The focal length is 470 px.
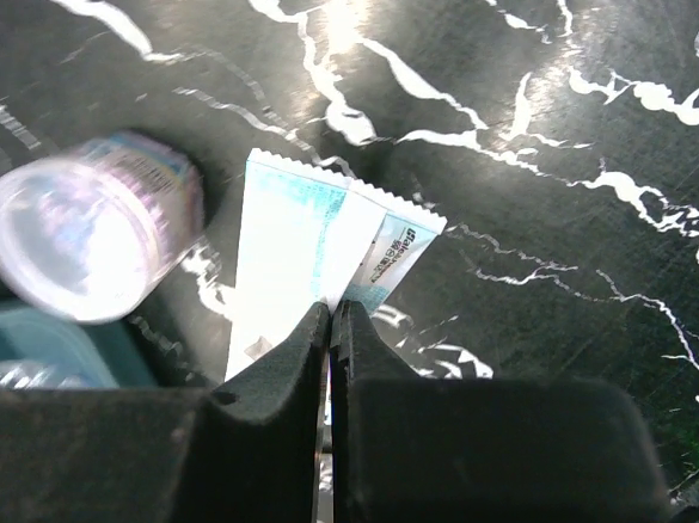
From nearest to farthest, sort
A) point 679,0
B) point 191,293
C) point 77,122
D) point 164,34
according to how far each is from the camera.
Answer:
1. point 679,0
2. point 164,34
3. point 77,122
4. point 191,293

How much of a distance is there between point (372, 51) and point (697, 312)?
178 millimetres

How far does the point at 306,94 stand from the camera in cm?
18.0

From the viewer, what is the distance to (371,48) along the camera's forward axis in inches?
6.69

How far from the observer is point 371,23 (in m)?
0.166

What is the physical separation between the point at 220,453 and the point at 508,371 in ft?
0.682

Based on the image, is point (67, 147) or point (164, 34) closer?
point (164, 34)

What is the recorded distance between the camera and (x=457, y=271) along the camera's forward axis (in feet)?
0.679

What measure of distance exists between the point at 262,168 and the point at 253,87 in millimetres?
60

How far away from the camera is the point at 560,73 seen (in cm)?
16.6

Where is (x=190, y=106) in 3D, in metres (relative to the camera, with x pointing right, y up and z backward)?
(-0.063, 0.062, -0.188)

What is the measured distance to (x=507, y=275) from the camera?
8.05 inches

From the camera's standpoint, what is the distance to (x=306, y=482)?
0.092 meters

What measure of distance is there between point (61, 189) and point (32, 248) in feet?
0.100

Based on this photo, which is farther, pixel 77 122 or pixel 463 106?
pixel 77 122

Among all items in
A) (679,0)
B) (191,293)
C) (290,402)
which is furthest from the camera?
(191,293)

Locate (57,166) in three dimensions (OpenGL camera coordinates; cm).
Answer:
(-9.3, 3.0, -15.0)

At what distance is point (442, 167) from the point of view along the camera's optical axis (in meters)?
0.187

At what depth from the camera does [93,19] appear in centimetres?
17.7

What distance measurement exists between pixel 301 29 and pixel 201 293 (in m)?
0.128

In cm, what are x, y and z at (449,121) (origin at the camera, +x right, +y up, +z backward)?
(3.8, 5.4, -17.8)

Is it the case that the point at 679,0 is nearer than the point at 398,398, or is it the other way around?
the point at 398,398

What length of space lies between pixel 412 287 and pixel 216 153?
10.3 centimetres
